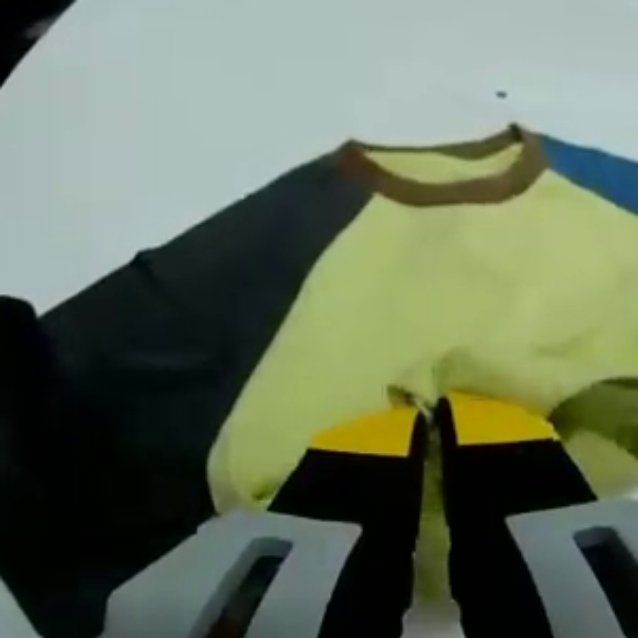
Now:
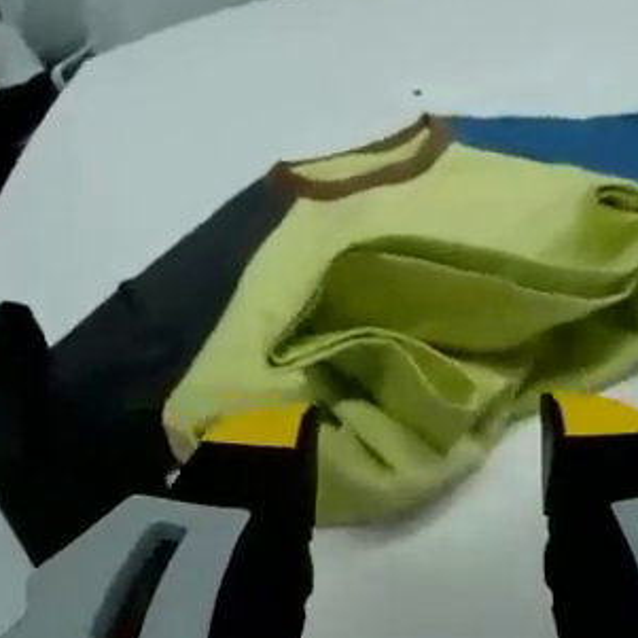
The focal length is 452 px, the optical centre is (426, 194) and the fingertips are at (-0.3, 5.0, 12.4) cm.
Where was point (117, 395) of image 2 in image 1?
[140, 408]
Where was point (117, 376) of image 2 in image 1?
[138, 380]
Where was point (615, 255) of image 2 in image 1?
out of view
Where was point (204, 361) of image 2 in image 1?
[258, 385]
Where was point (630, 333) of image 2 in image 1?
out of view
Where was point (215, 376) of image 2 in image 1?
[271, 408]
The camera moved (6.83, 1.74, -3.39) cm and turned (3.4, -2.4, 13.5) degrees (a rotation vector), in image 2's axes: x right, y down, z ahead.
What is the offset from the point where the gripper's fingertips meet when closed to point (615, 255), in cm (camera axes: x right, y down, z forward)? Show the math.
In image 1: out of view, so can't triangulate
Depth by eye ≈ 17.3 cm
Right of the camera ≈ 7.8 cm
Down from the camera ≈ 2.5 cm
Offset = (right, down, depth) - fingertips = (7.8, 2.5, 17.3) - (-0.3, 5.0, 12.4) = (8.1, -2.5, 4.9) cm
Would closing now pinch that exact spot? no
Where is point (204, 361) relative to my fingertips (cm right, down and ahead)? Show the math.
In image 1: (258, 385)
Lens distortion: too large to triangulate
Depth by eye ≈ 18.6 cm
Right of the camera ≈ -10.6 cm
Down from the camera ≈ 8.0 cm
Offset = (right, down, depth) - fingertips = (-10.6, 8.0, 18.6) - (-0.3, 5.0, 12.4) = (-10.3, 3.0, 6.2) cm
Would closing now pinch that exact spot? no
